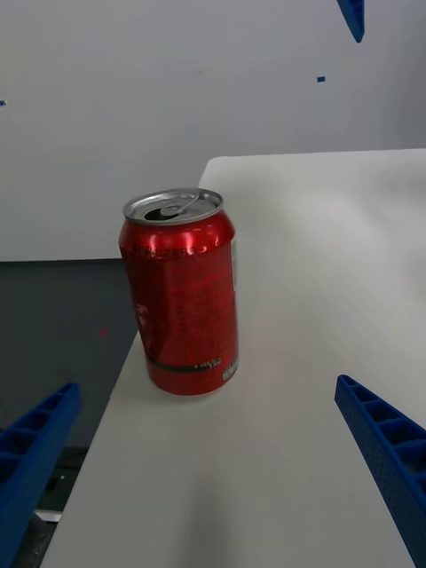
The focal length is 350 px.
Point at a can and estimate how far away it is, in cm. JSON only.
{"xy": [181, 263], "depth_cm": 17.9}
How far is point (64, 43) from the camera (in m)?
1.503
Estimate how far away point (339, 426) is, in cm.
21.2
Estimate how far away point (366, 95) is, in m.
1.497
